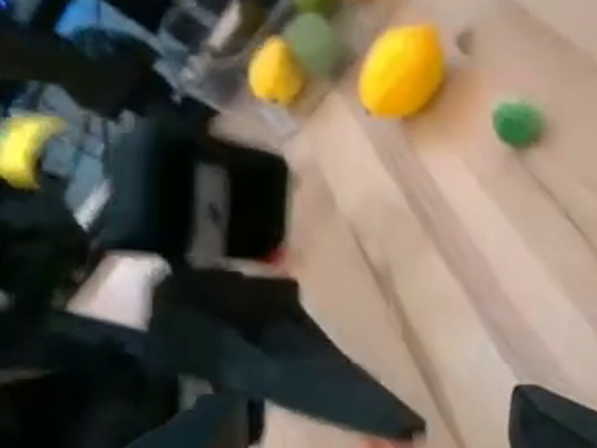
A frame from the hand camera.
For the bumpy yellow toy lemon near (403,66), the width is 0.057m.
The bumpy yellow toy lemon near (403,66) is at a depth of 0.431m.
